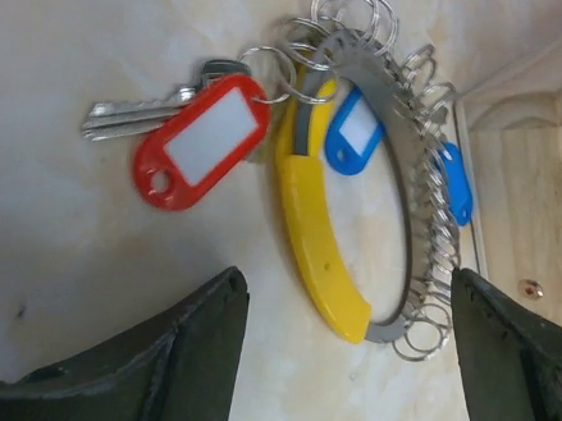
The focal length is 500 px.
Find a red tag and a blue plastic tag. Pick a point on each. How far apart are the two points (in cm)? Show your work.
Red tag: pixel (182, 159), depth ≈ 13.1 cm
Blue plastic tag: pixel (356, 129), depth ≈ 18.8 cm
Gap across the image ≈ 5.0 cm
Depth gap = 18.8 − 13.1 = 5.7 cm
Straight-line distance = √(gap across the image² + depth gap²) = √(5.0² + 5.7²) = 7.6 cm
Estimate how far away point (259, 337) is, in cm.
15.9
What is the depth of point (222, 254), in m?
0.146
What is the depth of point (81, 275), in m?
0.116
